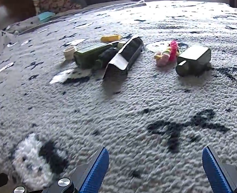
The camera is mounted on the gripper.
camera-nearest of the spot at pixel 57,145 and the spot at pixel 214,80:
the spot at pixel 57,145
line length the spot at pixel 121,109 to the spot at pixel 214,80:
146 mm
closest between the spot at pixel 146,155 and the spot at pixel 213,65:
the spot at pixel 146,155
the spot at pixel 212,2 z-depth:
1282 mm
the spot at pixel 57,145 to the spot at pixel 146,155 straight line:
107 mm
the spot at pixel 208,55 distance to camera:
253 mm
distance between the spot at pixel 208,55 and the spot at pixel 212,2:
1553 mm
